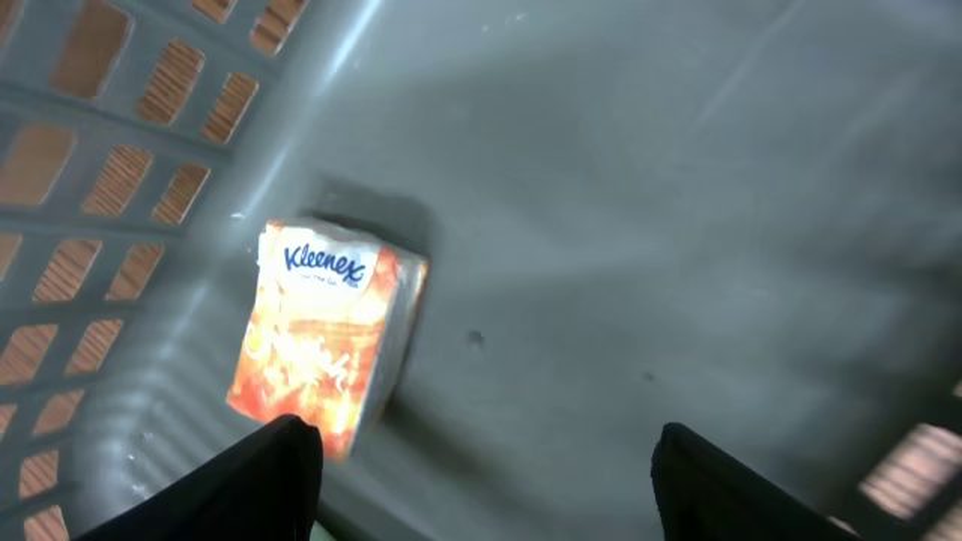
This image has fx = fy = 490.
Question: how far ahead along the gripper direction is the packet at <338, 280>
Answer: 7.1 cm.

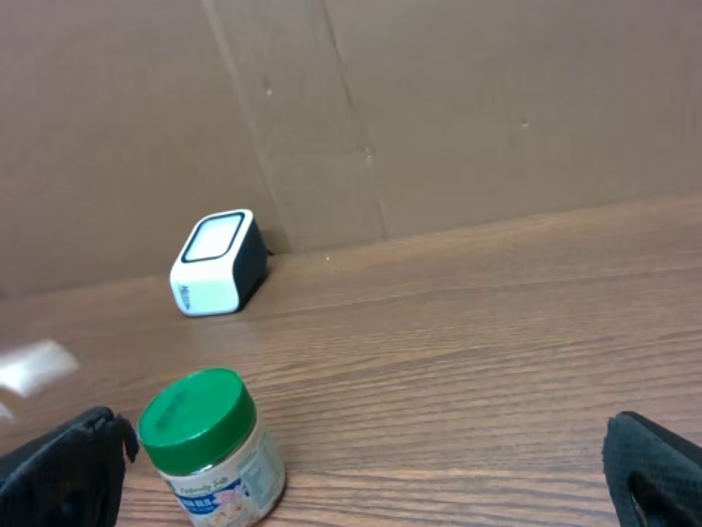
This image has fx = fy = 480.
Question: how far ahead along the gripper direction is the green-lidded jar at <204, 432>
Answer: 12.9 cm.

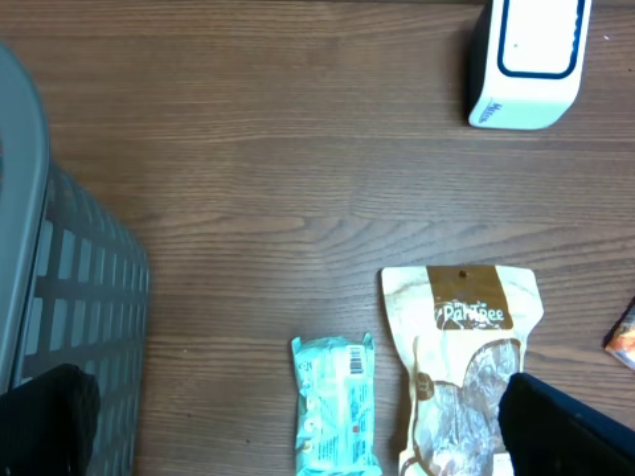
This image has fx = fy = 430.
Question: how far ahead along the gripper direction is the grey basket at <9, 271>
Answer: 4.2 cm.

